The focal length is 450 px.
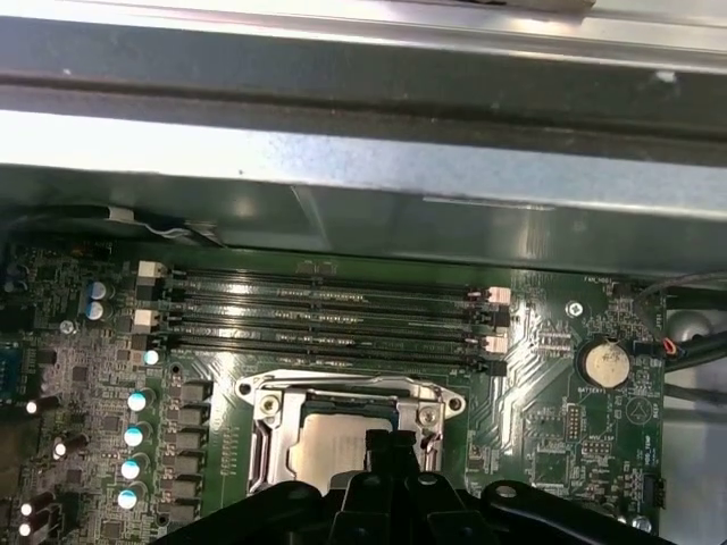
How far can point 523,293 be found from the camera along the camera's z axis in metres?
0.20

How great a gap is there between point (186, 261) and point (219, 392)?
60 millimetres

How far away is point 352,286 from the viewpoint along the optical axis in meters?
0.20

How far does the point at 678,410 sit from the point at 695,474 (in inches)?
1.21

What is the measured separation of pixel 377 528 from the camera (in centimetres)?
9.0

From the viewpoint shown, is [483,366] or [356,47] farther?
[483,366]

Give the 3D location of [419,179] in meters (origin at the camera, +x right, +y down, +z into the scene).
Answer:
(0.007, -0.012, 0.057)

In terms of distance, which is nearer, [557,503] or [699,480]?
[557,503]

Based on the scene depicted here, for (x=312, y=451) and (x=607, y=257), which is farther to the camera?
(x=312, y=451)

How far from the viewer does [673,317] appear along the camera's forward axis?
22.2 centimetres

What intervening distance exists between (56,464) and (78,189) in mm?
138

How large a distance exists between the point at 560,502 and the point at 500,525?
15mm

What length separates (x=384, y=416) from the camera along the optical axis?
0.20m

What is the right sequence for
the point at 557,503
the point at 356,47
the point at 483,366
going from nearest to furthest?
the point at 356,47 < the point at 557,503 < the point at 483,366

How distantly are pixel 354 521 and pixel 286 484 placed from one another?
0.087 ft

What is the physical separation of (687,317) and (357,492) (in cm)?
20.0

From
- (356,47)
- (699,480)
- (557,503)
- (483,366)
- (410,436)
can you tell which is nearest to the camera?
(356,47)

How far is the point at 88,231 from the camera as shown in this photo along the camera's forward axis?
18.9cm

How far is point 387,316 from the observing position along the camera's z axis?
202mm

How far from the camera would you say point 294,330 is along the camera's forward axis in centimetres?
20.1

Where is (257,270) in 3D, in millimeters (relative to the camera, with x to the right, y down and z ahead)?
(-47, -3, 203)

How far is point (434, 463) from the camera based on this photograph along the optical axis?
0.19m

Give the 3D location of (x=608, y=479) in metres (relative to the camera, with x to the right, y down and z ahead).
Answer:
(0.112, 0.091, 0.201)
